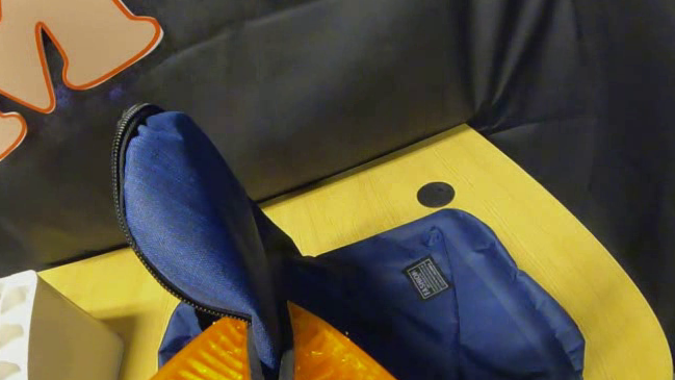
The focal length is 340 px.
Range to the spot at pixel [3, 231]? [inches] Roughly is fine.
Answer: 16
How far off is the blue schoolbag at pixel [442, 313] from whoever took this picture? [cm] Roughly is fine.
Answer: 27
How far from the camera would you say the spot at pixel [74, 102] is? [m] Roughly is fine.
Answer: 0.31
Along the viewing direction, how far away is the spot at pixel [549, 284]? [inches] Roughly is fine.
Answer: 12
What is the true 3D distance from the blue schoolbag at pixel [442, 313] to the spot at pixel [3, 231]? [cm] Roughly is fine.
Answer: 75
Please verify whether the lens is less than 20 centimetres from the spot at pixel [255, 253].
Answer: Yes.
